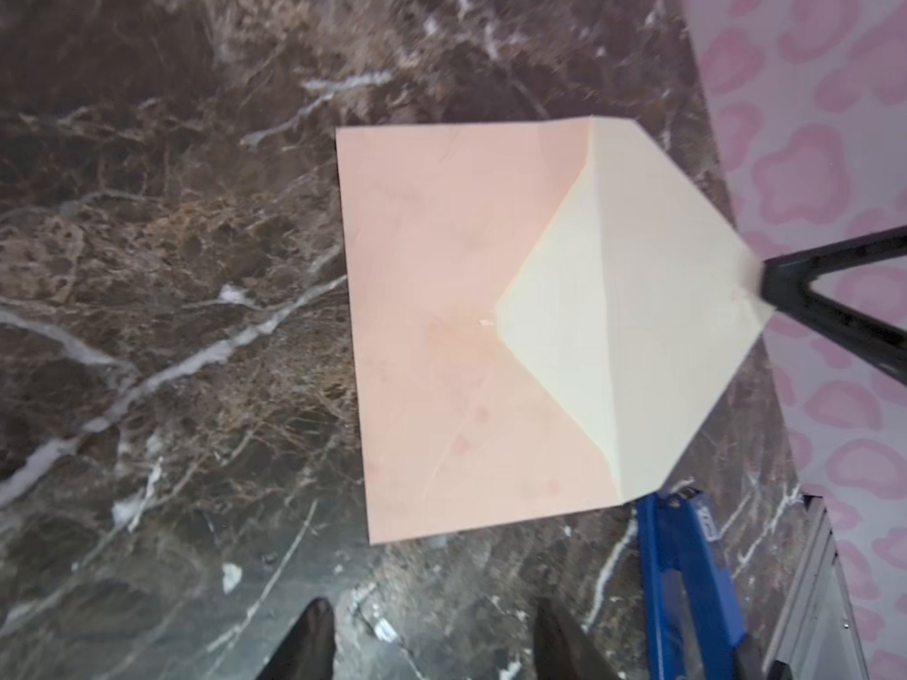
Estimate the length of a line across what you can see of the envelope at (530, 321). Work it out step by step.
Actual size ≈ 17.1 cm
Edge pixels: (352, 336), (762, 302)
Size in the image = √((762 - 352)² + (336 - 302)²) = 411 px
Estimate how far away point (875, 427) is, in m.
0.488
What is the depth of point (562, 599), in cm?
25.2
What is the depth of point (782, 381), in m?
0.530
